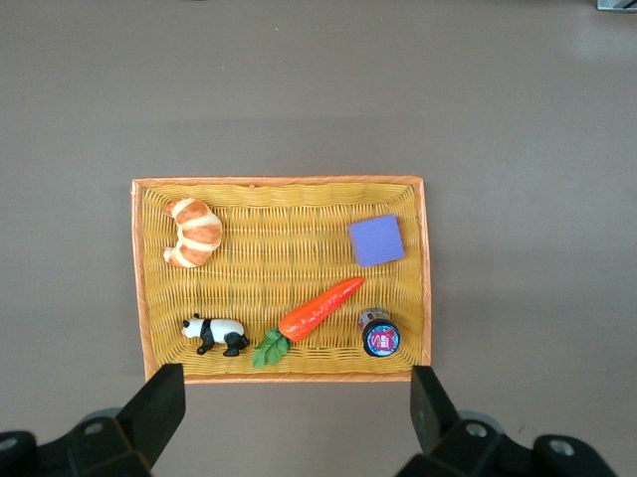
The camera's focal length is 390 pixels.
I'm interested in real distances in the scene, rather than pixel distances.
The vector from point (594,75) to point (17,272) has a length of 92.3 cm.
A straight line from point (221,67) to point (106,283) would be 37.0 cm long.
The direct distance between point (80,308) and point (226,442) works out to 30.6 cm.
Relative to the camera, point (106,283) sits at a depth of 58.2 cm.
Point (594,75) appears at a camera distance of 57.8 cm.
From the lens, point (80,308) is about 58.3 cm away.
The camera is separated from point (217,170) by 57.7 cm.
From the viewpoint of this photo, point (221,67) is 56.9 cm away.
